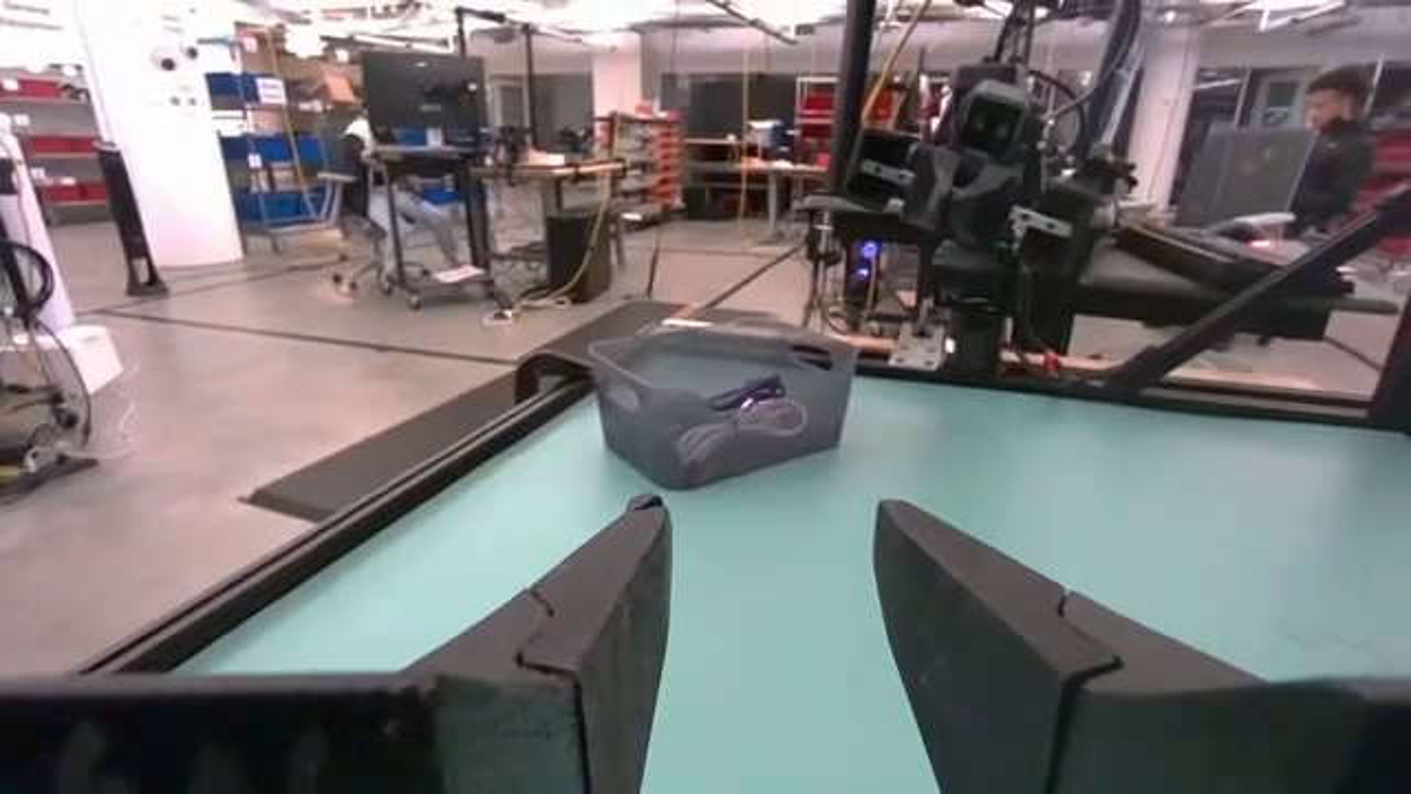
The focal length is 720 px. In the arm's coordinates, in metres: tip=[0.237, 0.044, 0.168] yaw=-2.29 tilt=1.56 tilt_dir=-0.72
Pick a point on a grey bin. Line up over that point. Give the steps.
Grey bin: pixel (693, 444)
Going straight down, the gripper lands: below the picture
Error right in the picture ≈ -0.024 m
Error up in the picture ≈ 0.395 m
Picture right, in the arm's axes = (cos(yaw), sin(yaw)) = (cos(-2.29), sin(-2.29)) = (-0.659, -0.752)
Picture up, in the arm's axes = (-sin(yaw), cos(yaw)) = (0.752, -0.659)
Move = error right · picture right + error up · picture up = -0.024 · (-0.659, -0.752) + 0.395 · (0.752, -0.659) = (0.313, -0.242) m
Goal = tip + move = (0.237, 0.044) + (0.313, -0.242) = (0.550, -0.198) m
Distance to move = √(0.313² + (-0.242)²) = 0.396 m
Lined up before moving (within 0.02 m)? 0.396 ≥ 0.02, so no
